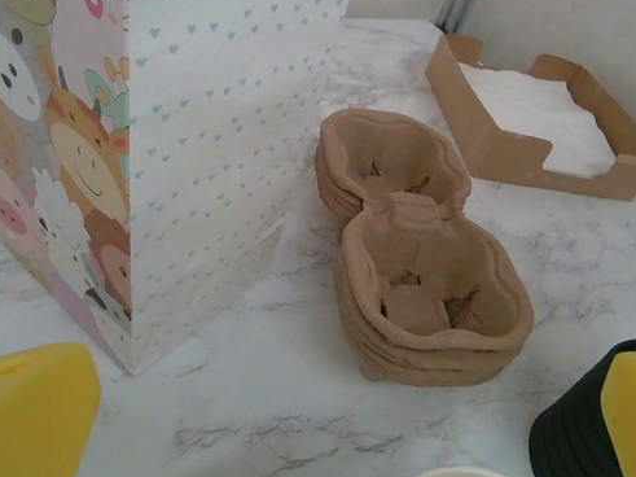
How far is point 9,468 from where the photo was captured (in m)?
0.08

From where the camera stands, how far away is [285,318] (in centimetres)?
33.1

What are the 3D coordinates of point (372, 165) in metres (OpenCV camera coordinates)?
(0.044, -0.059, 0.403)

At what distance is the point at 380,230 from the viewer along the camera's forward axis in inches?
12.38

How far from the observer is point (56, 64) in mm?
180

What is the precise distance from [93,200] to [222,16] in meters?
0.09

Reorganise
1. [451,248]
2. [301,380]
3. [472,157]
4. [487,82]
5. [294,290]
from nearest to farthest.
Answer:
[301,380], [451,248], [294,290], [472,157], [487,82]

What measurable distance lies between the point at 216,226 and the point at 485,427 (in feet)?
0.67

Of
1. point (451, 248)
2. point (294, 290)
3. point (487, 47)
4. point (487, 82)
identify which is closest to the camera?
point (451, 248)

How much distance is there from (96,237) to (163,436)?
0.11 metres

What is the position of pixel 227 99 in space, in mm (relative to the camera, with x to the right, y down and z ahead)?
(-35, -54, 197)

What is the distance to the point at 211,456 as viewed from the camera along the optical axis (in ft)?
0.87

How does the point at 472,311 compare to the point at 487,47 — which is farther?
the point at 487,47

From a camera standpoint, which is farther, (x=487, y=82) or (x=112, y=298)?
(x=487, y=82)

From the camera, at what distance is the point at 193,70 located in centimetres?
17.3

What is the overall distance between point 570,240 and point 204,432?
0.37 m

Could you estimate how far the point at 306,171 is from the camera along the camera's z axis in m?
0.44

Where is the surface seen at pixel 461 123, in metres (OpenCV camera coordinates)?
(0.152, -0.121, 0.522)

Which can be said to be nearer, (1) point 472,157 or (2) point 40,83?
(2) point 40,83

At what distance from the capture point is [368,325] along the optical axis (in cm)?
26.1

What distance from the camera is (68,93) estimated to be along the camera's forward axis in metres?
0.18

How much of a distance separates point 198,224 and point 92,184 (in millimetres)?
49

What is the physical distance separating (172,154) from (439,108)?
0.45 m
